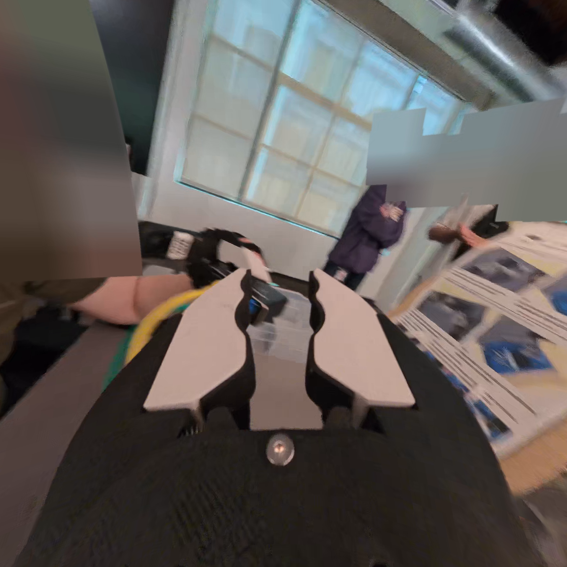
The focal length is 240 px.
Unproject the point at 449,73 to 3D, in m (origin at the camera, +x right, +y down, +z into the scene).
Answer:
(1.852, -2.344, 2.657)

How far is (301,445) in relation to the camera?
51 millimetres

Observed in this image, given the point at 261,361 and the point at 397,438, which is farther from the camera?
the point at 261,361

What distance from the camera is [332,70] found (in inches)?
99.97

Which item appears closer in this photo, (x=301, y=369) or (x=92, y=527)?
(x=92, y=527)

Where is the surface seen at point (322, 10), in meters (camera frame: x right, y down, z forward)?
(0.383, -2.668, 2.328)

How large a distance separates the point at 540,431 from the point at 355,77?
3385 millimetres

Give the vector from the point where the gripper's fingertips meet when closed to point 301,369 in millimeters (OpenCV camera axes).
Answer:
(45, 220, 447)

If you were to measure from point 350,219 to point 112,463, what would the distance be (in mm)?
1598

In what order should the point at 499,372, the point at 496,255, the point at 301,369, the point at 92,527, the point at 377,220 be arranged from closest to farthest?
the point at 92,527, the point at 499,372, the point at 496,255, the point at 301,369, the point at 377,220

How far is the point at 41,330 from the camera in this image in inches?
21.07

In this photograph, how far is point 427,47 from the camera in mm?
2514

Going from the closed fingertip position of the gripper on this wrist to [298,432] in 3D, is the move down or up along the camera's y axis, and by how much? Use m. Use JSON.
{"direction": "down", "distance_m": 0.040}

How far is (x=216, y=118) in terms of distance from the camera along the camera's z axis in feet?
8.288

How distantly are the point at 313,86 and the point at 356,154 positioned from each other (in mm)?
871

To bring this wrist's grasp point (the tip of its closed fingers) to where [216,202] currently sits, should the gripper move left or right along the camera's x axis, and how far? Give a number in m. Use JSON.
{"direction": "left", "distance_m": 0.780}

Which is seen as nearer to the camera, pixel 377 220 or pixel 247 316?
pixel 247 316

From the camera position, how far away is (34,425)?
0.308 metres

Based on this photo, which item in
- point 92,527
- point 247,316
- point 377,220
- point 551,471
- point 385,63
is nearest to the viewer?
point 92,527

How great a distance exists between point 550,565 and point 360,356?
6.677ft

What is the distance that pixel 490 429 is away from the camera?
12.98 inches

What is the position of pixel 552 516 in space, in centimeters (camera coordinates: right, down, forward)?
(152.4, 132.2, 134.9)

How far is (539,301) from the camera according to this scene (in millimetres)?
369

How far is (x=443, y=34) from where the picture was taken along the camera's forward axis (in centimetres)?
196.0

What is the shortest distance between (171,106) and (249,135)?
0.799 metres

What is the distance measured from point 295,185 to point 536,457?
302.8 cm

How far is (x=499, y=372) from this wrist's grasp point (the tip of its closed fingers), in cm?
41.2
